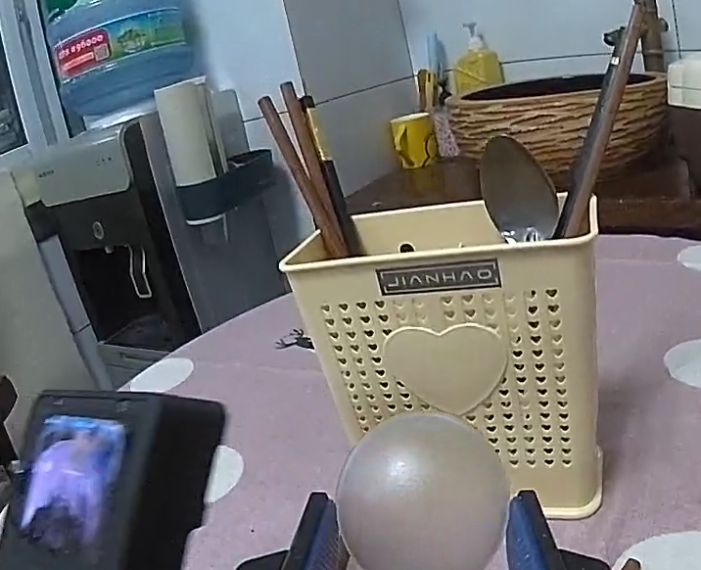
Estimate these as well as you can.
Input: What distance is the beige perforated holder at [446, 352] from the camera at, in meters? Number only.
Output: 0.268
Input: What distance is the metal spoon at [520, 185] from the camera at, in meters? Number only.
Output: 0.276
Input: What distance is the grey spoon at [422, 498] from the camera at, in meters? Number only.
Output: 0.112
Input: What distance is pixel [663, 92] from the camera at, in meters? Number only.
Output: 0.797
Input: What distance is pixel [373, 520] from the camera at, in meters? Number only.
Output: 0.113
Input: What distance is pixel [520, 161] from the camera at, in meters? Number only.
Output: 0.271
